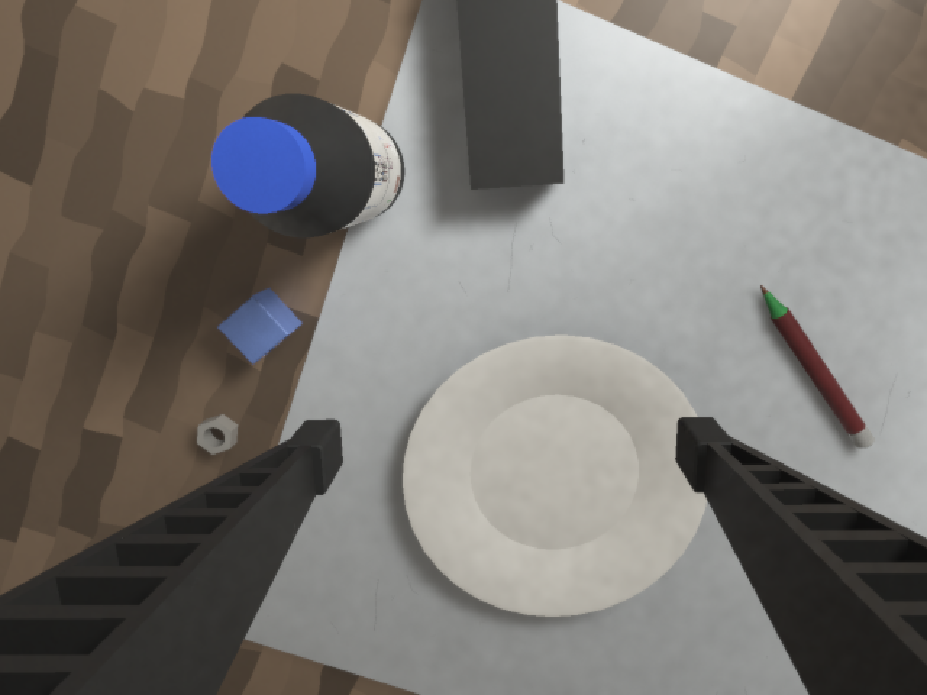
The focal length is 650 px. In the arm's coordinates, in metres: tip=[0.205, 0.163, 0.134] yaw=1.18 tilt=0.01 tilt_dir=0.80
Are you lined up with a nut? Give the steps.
Nut: at (210, 439)
Where the gripper would land: (502, 285)
Gap right in the image ≈ -0.174 m
Gap up in the image ≈ -0.090 m
Image right, in the arm's axes = (cos(yaw), sin(yaw)) = (cos(1.18), sin(1.18)) = (0.381, 0.925)
Image up, in the arm's axes = (-sin(yaw), cos(yaw)) = (-0.925, 0.381)
Move = gap right × image right + gap up × image up = -0.174 × (0.381, 0.925) + (-0.090) × (-0.925, 0.381) = (0.017, -0.195) m
New position = tip + move = (0.205, 0.163) + (0.017, -0.195) = (0.222, -0.032) m
Distance to move = √(0.017² + (-0.195)²) = 0.196 m
Lined up (within 0.02 m)? 0.196 ≥ 0.02, so no
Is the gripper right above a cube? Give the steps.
Cube: at (259, 325)
Where the gripper would land: (502, 285)
Gap right in the image ≈ -0.129 m
Gap up in the image ≈ -0.016 m
Image right, in the arm's axes = (cos(yaw), sin(yaw)) = (cos(1.18), sin(1.18)) = (0.381, 0.925)
Image up, in the arm's axes = (-sin(yaw), cos(yaw)) = (-0.925, 0.381)
Move = gap right × image right + gap up × image up = -0.129 × (0.381, 0.925) + (-0.016) × (-0.925, 0.381) = (-0.034, -0.125) m
New position = tip + move = (0.205, 0.163) + (-0.034, -0.125) = (0.171, 0.038) m
Distance to move = √((-0.034)² + (-0.125)²) = 0.130 m
Lined up (within 0.02 m)? 0.130 ≥ 0.02, so no
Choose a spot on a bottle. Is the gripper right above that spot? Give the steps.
Bottle: at (307, 165)
Where the gripper would land: (502, 285)
Gap right in the image ≈ -0.064 m
Gap up in the image ≈ 0.063 m
Image right, in the arm's axes = (cos(yaw), sin(yaw)) = (cos(1.18), sin(1.18)) = (0.381, 0.925)
Image up, in the arm's axes = (-sin(yaw), cos(yaw)) = (-0.925, 0.381)
Move = gap right × image right + gap up × image up = -0.064 × (0.381, 0.925) + 0.063 × (-0.925, 0.381) = (-0.083, -0.035) m
New position = tip + move = (0.205, 0.163) + (-0.083, -0.035) = (0.122, 0.128) m
Distance to move = √((-0.083)² + (-0.035)²) = 0.090 m
Lined up (within 0.02 m)? 0.090 ≥ 0.02, so no
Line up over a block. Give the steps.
Block: at (512, 91)
Where the gripper would land: (502, 285)
Gap right in the image ≈ 0.005 m
Gap up in the image ≈ 0.098 m
Image right, in the arm's axes = (cos(yaw), sin(yaw)) = (cos(1.18), sin(1.18)) = (0.381, 0.925)
Image up, in the arm's axes = (-sin(yaw), cos(yaw)) = (-0.925, 0.381)
Move = gap right × image right + gap up × image up = 0.005 × (0.381, 0.925) + 0.098 × (-0.925, 0.381) = (-0.089, 0.042) m
New position = tip + move = (0.205, 0.163) + (-0.089, 0.042) = (0.116, 0.205) m
Distance to move = √((-0.089)² + 0.042²) = 0.098 m
Lined up before the move (within 0.02 m)? 0.098 ≥ 0.02, so no
